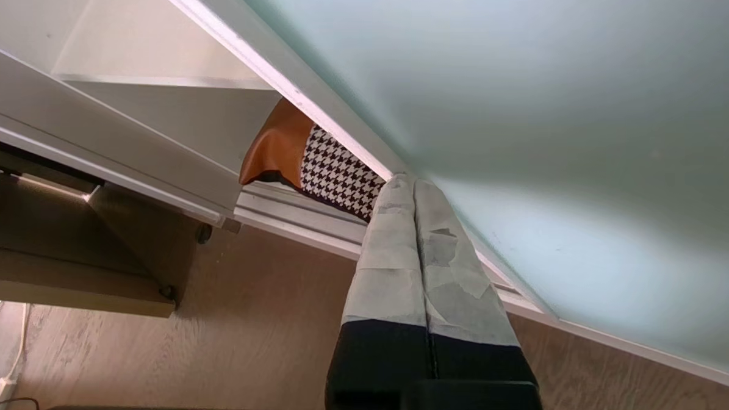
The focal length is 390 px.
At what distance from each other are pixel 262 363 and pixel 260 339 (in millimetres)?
56

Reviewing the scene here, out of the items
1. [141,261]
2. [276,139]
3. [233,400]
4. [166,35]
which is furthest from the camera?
[141,261]

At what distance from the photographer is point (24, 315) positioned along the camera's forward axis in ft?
5.137

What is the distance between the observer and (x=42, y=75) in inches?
26.91

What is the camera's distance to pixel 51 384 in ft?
4.302

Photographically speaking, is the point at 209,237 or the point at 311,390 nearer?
the point at 311,390

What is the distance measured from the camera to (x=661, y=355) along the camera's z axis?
1.791 feet

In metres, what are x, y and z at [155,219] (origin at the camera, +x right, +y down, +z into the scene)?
(-0.692, 0.050, 1.312)

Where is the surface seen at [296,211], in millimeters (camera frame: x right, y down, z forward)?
(-158, 16, 927)

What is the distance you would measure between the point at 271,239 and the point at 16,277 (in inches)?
20.63

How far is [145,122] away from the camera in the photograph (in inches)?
31.94

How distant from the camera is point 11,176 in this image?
142.4 cm

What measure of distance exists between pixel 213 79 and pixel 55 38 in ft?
1.611

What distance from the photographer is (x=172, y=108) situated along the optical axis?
0.847 m

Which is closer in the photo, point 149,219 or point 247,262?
point 247,262

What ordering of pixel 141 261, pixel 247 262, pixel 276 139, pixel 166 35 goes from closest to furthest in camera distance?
pixel 166 35 → pixel 276 139 → pixel 247 262 → pixel 141 261

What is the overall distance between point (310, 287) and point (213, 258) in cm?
35.6

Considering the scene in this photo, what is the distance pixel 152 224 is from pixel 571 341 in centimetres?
125.3

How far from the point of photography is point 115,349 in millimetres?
1199

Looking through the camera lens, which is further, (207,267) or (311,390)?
(207,267)

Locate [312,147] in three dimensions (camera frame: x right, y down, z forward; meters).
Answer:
(-0.102, -0.112, 0.771)

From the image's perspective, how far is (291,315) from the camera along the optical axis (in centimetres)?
92.2

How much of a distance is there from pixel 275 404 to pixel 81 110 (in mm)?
704
